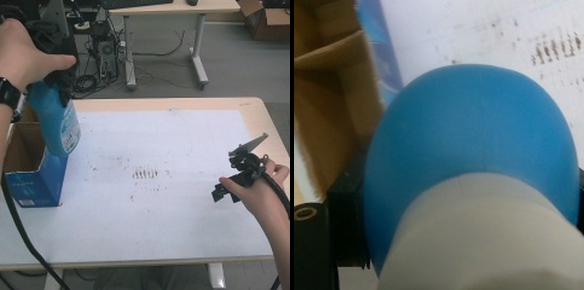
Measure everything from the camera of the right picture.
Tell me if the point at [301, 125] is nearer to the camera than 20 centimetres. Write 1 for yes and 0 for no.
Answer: 0
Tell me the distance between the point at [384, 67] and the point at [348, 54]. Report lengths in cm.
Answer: Best guess: 6.0 centimetres.
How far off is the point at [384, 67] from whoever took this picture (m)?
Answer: Roughly 0.278 metres.
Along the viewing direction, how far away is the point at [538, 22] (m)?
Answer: It's 0.382 metres away.
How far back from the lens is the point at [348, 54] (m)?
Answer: I'd estimate 0.306 metres.
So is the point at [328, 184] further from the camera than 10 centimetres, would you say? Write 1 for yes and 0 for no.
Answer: 1
